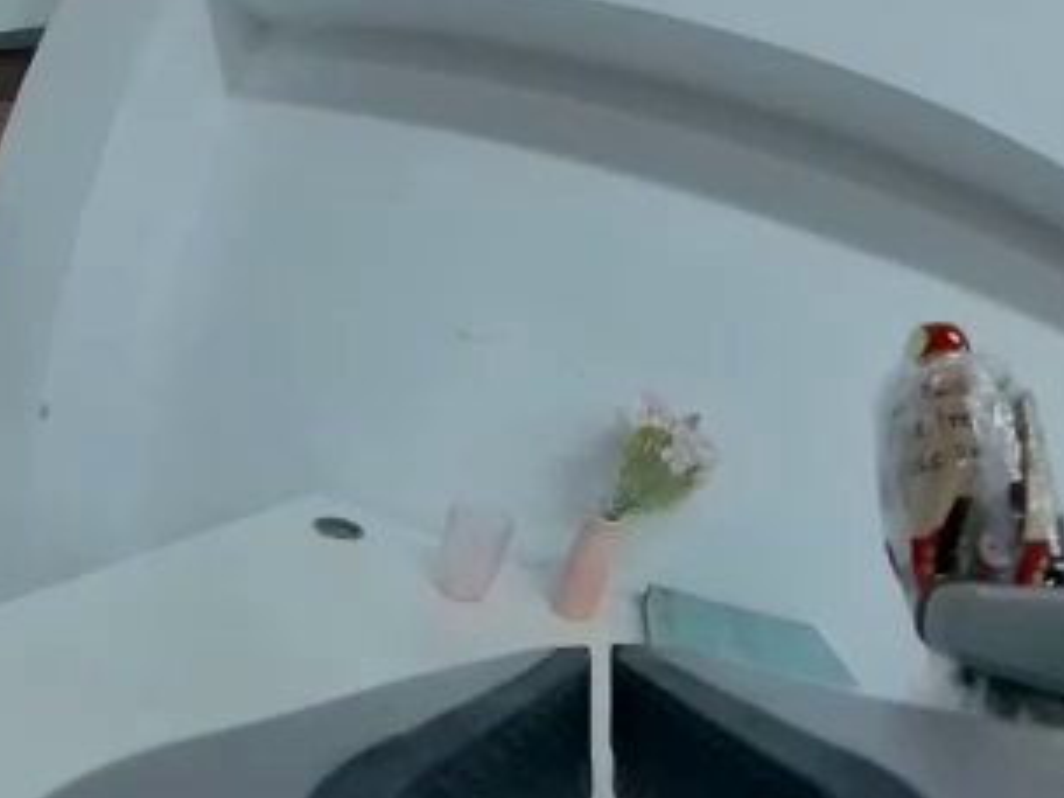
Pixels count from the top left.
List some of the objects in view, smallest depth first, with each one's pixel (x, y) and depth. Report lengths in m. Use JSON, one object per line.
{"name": "clear plastic bag", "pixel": [964, 467], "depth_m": 0.158}
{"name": "pink glass cup", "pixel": [474, 540], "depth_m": 0.556}
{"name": "white flower bouquet", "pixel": [666, 456], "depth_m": 0.580}
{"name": "pink vase", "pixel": [579, 589], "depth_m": 0.592}
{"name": "teal book", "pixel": [673, 617], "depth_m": 0.601}

